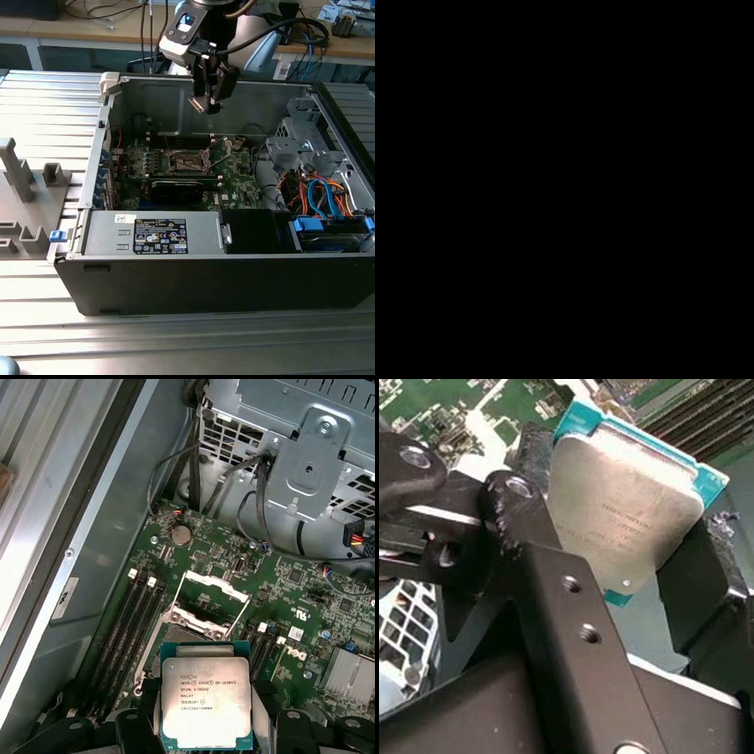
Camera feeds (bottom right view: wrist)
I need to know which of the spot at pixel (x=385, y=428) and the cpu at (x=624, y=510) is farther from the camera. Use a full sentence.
Between the spot at pixel (x=385, y=428) and the cpu at (x=624, y=510), the more distant from the lens is the spot at pixel (x=385, y=428).

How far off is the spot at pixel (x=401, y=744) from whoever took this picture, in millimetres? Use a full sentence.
The spot at pixel (x=401, y=744) lies at roughly 62 mm from the camera.

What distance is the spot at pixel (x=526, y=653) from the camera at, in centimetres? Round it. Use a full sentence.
The depth of the spot at pixel (x=526, y=653) is 8 cm.

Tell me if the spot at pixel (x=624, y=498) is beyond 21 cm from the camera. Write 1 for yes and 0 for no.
0

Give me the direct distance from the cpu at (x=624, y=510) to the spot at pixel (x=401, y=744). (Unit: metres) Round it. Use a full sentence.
The straight-line distance between the cpu at (x=624, y=510) and the spot at pixel (x=401, y=744) is 0.09 m.

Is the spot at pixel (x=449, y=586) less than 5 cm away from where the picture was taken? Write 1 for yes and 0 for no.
0

